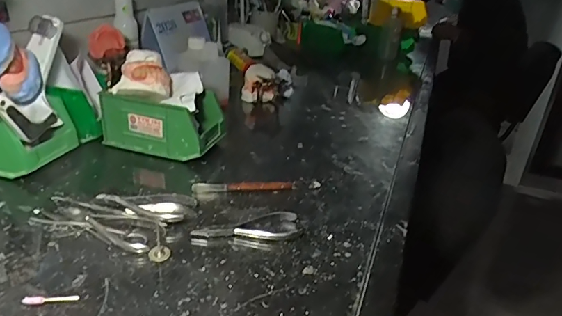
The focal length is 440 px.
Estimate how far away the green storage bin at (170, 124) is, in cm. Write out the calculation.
Edge pixels: (101, 127), (225, 124)
Physical size across the line of sight ≈ 19.6 cm
Size in the image = √((225 - 101)² + (127 - 124)²) = 124 px
Depth = focal length · physical size / size in the image = 440 · 19.6 / 124 = 69.5 cm
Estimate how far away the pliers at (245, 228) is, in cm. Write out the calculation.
Edge pixels: (192, 237), (300, 222)
Physical size across the line of sight ≈ 12.7 cm
Size in the image = √((300 - 192)² + (237 - 222)²) = 109 px
Depth = focal length · physical size / size in the image = 440 · 12.7 / 109 = 51.3 cm
